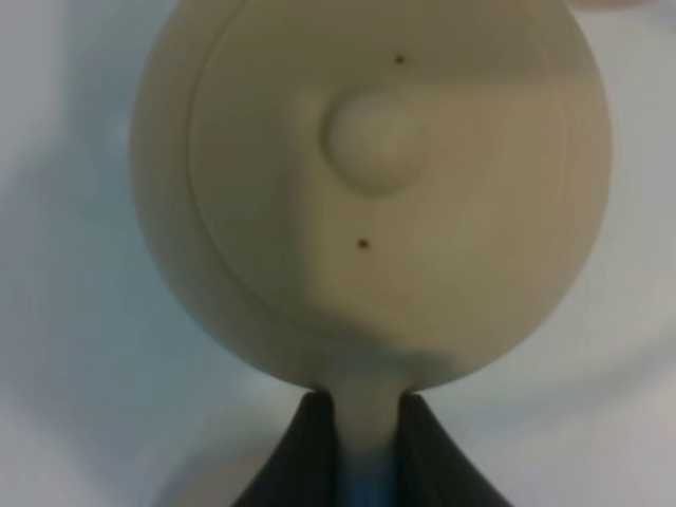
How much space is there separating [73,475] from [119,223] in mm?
104

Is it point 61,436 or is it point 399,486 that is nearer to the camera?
point 399,486

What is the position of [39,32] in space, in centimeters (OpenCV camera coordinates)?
(-11.3, -8.4, 24.0)

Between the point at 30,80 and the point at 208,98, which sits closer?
the point at 208,98

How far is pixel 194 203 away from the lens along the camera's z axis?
179 mm

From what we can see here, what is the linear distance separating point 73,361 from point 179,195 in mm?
110

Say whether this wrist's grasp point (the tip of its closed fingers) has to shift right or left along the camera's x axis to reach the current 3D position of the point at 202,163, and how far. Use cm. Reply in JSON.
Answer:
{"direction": "left", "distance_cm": 4.2}

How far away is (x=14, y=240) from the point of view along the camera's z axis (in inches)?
9.89

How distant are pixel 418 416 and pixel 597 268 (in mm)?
137

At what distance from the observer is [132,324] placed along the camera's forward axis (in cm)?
24.6

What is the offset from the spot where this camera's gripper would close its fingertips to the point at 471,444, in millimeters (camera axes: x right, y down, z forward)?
(42, 36, 105)

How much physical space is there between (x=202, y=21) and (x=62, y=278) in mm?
127

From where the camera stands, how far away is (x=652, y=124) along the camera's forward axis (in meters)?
0.213

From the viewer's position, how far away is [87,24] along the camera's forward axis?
237 mm

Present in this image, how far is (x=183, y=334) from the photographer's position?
242 millimetres

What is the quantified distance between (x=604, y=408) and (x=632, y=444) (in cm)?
1.5

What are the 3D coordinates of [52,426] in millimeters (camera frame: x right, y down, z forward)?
(-116, 67, 257)

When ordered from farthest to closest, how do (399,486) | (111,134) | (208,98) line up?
(111,134), (208,98), (399,486)

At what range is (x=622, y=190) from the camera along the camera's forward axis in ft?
0.712

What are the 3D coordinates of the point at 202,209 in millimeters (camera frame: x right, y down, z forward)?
(-40, -13, 179)

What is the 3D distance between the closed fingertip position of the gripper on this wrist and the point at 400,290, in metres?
0.059

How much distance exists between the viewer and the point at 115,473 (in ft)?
0.837

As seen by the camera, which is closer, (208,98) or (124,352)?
(208,98)

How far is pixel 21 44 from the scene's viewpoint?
9.50 inches

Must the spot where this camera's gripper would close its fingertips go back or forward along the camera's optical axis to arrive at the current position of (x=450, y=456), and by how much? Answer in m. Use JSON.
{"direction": "back", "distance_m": 0.029}

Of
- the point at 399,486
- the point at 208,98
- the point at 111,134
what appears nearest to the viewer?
the point at 399,486

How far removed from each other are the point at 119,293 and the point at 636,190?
189mm
